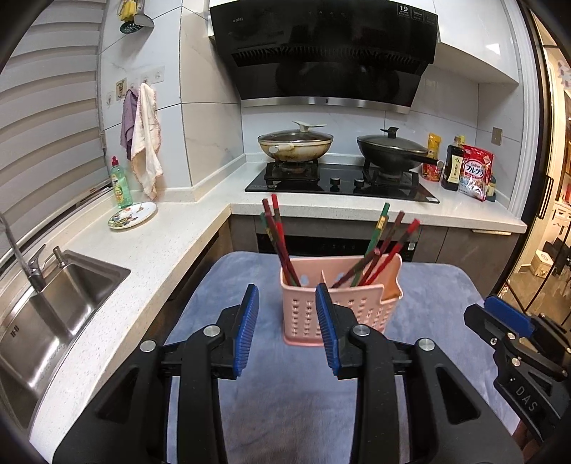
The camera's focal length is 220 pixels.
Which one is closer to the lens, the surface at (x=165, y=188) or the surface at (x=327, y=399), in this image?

the surface at (x=327, y=399)

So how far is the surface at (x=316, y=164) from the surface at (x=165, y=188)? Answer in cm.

68.9 cm

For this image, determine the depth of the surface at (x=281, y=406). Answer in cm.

24.3 cm

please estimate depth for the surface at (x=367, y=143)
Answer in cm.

77.7 cm

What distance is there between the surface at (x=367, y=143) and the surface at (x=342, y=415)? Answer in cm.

86.0 cm

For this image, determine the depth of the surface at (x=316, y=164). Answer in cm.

102.0 cm

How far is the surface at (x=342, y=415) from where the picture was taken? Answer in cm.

22.5 cm

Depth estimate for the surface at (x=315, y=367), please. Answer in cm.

30.1 cm

